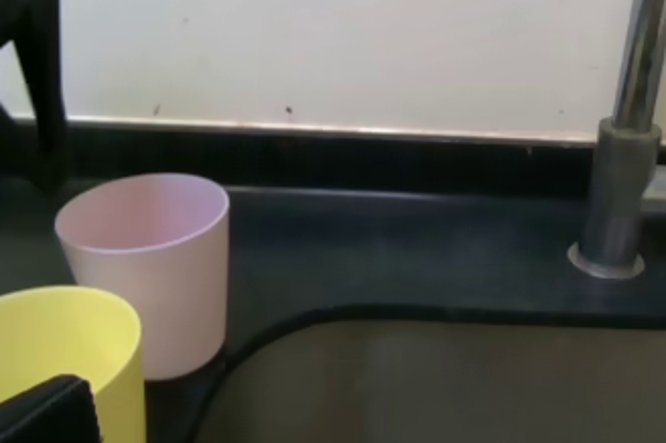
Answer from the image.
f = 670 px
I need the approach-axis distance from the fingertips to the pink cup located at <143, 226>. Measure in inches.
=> 8.3 in.
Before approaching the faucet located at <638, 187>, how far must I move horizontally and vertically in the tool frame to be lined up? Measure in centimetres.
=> 12.5 cm to the right, 10.7 cm down.
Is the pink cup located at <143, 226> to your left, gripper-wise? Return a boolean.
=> True
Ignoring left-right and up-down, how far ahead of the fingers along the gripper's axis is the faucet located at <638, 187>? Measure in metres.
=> 0.275 m.
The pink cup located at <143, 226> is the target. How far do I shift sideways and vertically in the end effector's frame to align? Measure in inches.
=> 5.6 in to the left, 3.9 in down.
